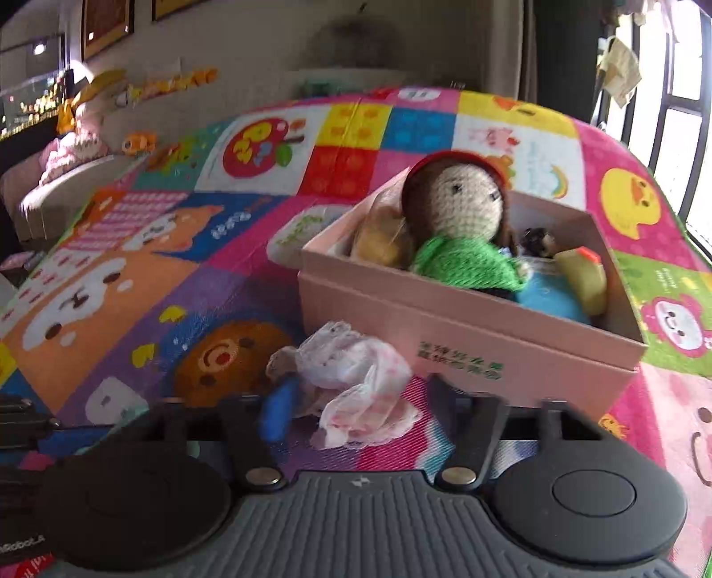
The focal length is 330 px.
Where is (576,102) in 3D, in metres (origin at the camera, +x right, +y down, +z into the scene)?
(0.663, -0.612, 0.724)

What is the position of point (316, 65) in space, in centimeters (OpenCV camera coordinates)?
(-17.7, -92.3, 105.6)

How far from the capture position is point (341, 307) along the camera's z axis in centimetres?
18.9

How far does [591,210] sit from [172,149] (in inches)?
29.08

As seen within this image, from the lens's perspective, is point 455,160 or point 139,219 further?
point 139,219

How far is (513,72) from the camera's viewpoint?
61.3 centimetres

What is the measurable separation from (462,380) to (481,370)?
15 millimetres

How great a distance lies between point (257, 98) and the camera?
1.085m

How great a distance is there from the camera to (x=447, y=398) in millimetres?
101

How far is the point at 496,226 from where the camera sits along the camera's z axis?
19.7 centimetres

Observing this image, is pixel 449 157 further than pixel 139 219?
No

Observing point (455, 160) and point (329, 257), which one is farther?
point (455, 160)

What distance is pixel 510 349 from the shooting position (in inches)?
6.02

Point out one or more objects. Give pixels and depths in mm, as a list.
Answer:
- small yellow toy (583, 276): 178 mm
- pink cardboard box (467, 338): 160 mm
- crumpled white frilly scrunchie (352, 378): 144 mm

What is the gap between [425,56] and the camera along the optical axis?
101.4cm

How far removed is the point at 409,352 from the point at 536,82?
957 millimetres

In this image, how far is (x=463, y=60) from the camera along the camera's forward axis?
3.221 ft

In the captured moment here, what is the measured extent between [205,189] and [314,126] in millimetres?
204
